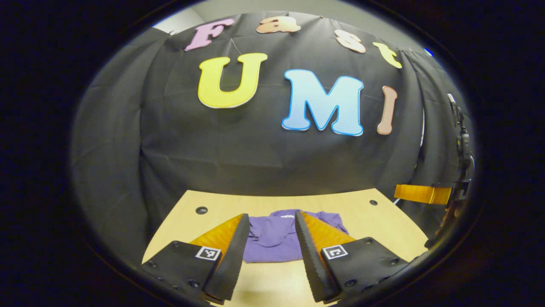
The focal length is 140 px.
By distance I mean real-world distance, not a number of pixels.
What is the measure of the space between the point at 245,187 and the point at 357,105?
0.723 m

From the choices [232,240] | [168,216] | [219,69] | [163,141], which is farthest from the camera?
[163,141]

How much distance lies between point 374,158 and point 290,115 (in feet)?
1.885

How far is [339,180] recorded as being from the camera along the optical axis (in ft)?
2.232

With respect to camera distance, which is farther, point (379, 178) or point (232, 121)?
point (379, 178)

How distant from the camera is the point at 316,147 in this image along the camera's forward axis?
0.603 metres

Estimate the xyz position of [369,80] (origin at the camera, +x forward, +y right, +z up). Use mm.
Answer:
(456, 497, 444)

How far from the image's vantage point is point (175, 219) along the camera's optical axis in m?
0.437

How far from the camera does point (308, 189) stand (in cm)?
69.5

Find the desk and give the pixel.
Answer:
(382, 217)

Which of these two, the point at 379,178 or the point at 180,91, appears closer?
the point at 180,91

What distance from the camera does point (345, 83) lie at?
1.537ft

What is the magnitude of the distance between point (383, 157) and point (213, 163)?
997mm

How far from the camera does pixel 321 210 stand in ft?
1.893

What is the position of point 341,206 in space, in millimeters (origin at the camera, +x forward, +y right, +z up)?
(596, 357, -289)

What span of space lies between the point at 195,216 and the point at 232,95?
25.86 inches

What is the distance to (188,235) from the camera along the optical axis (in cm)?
37.7

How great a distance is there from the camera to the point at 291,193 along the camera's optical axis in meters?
0.700
